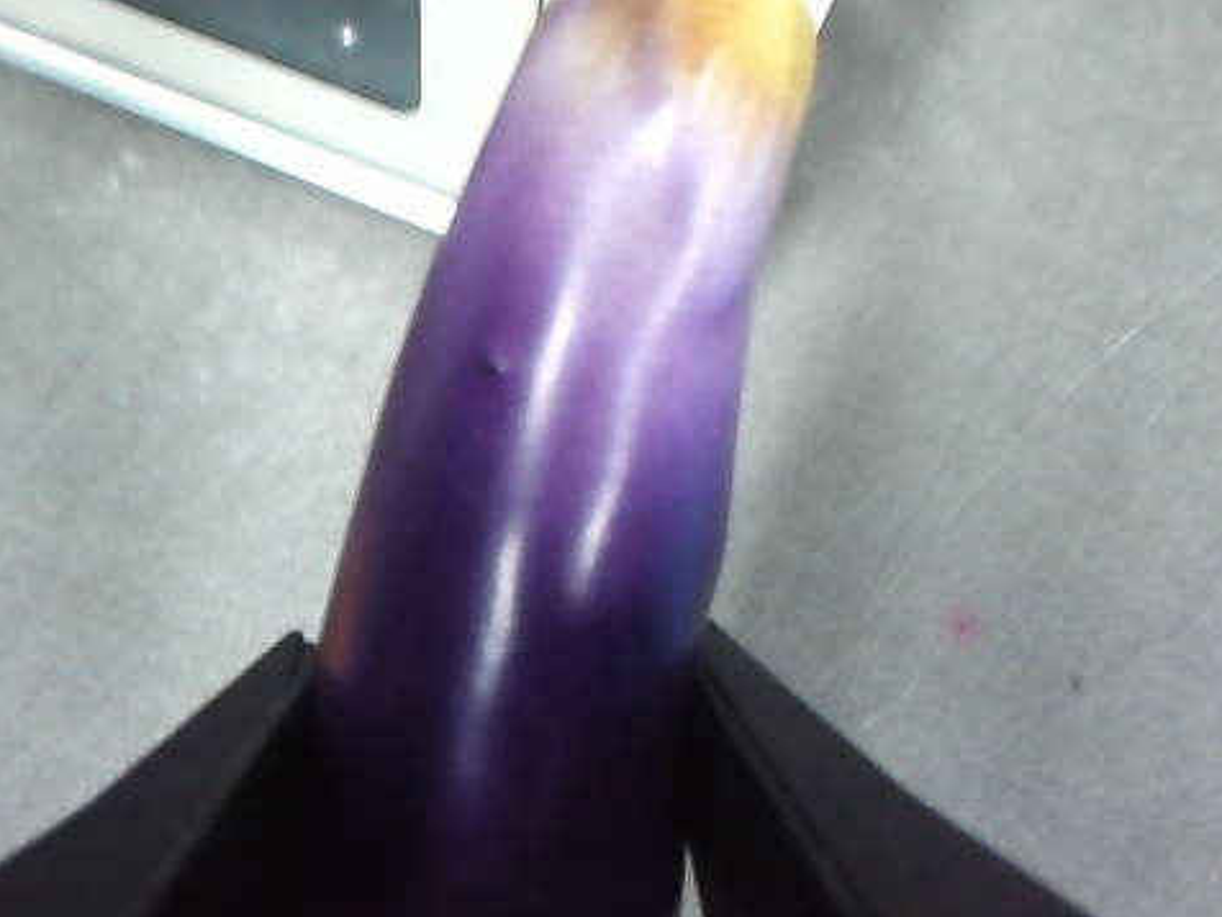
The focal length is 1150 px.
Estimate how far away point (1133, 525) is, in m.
0.390
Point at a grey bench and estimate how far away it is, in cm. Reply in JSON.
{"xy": [29, 286], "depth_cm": 40.3}
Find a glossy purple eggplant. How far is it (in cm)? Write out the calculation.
Location: (548, 545)
Edges: (401, 356), (738, 412)
Size in the image = √((738 − 401)² + (412 − 356)²) = 342 px
Real size ≈ 2.8 cm
Depth = focal length × real size ÷ size in the image = 1150 × 2.8 ÷ 342 = 9.4 cm
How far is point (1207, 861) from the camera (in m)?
0.346
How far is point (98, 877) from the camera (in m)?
0.076
